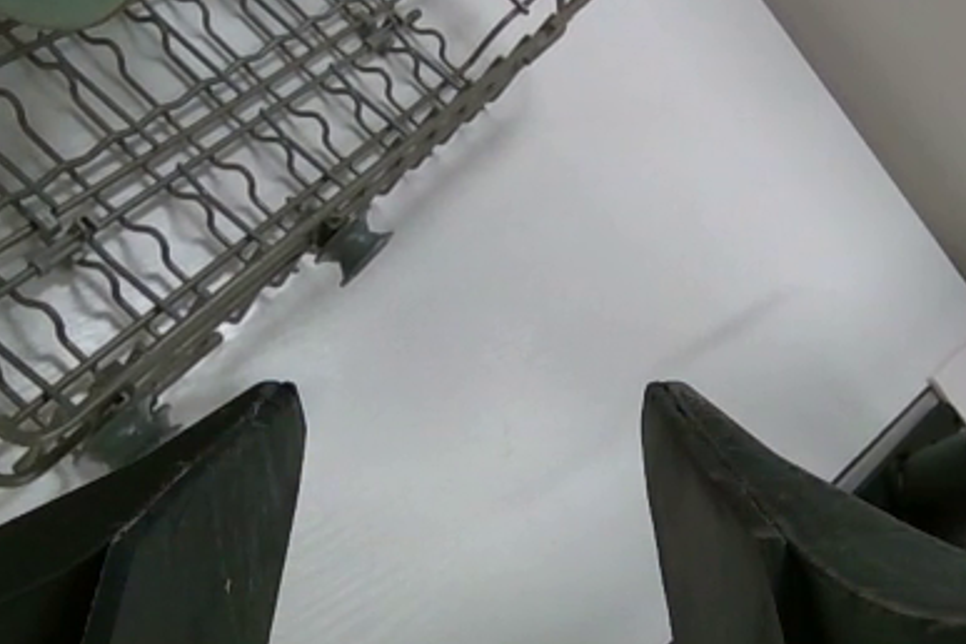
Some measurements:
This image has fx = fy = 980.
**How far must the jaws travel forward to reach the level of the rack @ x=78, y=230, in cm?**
~18.2 centimetres

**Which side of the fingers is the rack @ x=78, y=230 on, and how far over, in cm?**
left by 16.4 centimetres

